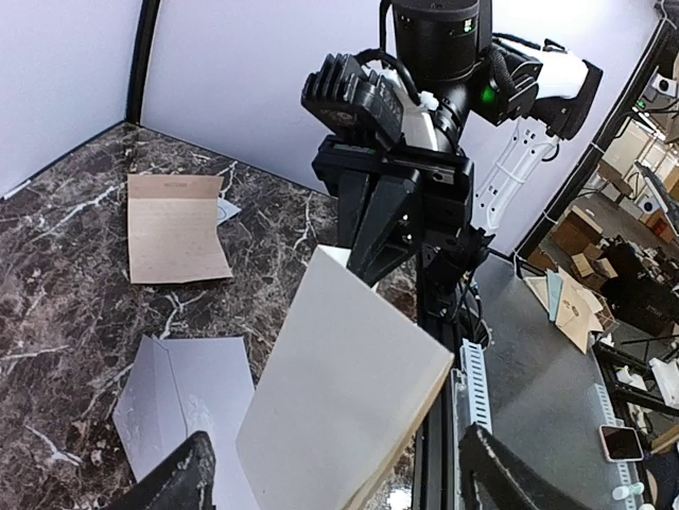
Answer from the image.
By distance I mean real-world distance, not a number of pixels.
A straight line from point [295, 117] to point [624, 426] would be 0.97 m long.
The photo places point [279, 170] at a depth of 0.81 m.
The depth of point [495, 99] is 0.25 m.
